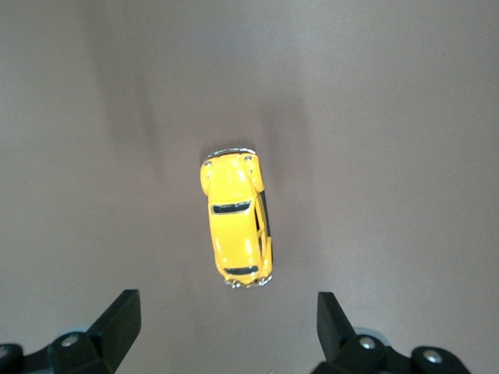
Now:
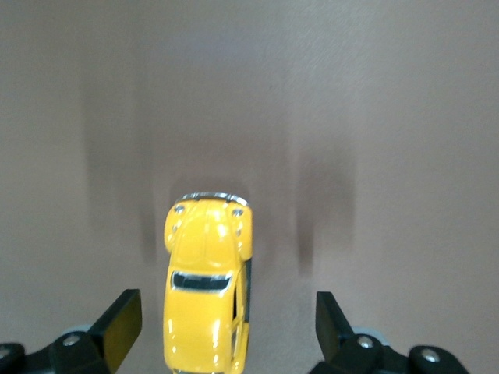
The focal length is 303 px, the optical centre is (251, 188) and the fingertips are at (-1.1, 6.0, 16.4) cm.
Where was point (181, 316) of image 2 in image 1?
[222, 232]
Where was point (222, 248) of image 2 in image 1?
[242, 184]
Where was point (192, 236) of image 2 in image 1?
[220, 179]
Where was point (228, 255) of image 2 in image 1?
[246, 188]
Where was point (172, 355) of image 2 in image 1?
[223, 263]
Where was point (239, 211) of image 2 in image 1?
[249, 157]
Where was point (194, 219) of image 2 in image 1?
[219, 168]
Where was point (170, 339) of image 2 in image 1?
[219, 254]
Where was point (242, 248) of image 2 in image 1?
[255, 183]
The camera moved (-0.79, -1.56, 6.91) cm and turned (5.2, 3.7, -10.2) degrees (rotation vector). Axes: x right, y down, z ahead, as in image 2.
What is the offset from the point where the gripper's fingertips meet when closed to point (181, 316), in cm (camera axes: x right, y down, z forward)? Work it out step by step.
In image 1: (222, 232)
Lens distortion: small
Corrected for the turn = (222, 232) rotated by (-5.2, -3.7, 10.2) degrees = (191, 253)
Parallax in y = 253 − 316 = -63 px
Pixels from centre = 253 − 188 = 65 px
Depth = (focal length × move down − pixels from centre × move ahead) ÷ parallax = (303 × (-1.56) − 65 × 6.91) ÷ (-63) = (-472.68 − 449.15) ÷ (-63) = -921.83 ÷ (-63) = 14.6 cm
Right of the camera = (x − centre x) × depth ÷ focal length = (181 − 251) × 14.6 ÷ 303 = -3.4 cm
Down from the camera = (y − centre y) × depth ÷ focal length = (316 − 188) × 14.6 ÷ 303 = 6.2 cm
Offset = (right, down, depth) − fingertips = (-3.4, 6.2, 14.6) − (-1.1, 6.0, 16.4) = (-2.3, 0.2, -1.8) cm
Would closing now pinch that exact spot? maybe
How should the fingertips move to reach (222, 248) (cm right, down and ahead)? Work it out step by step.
In image 1: (242, 184)
Lens distortion: small
Corrected for the turn = (242, 184) rotated by (-5.2, -3.7, 10.2) degrees = (221, 208)
Parallax in y = 208 − 248 = -40 px
Pixels from centre = 208 − 188 = 20 px
Depth = (focal length × move down − pixels from centre × move ahead) ÷ parallax = (303 × (-1.56) − 20 × 6.91) ÷ (-40) = (-472.68 − 138.2) ÷ (-40) = -610.88 ÷ (-40) = 15.3 cm
Right of the camera = (x − centre x) × depth ÷ focal length = (222 − 251) × 15.3 ÷ 303 = -1.5 cm
Down from the camera = (y − centre y) × depth ÷ focal length = (248 − 188) × 15.3 ÷ 303 = 3.0 cm
Offset = (right, down, depth) − fingertips = (-1.5, 3.0, 15.3) − (-1.1, 6.0, 16.4) = (-0.4, -3.0, -1.1) cm
Would closing now pinch that exact spot? no
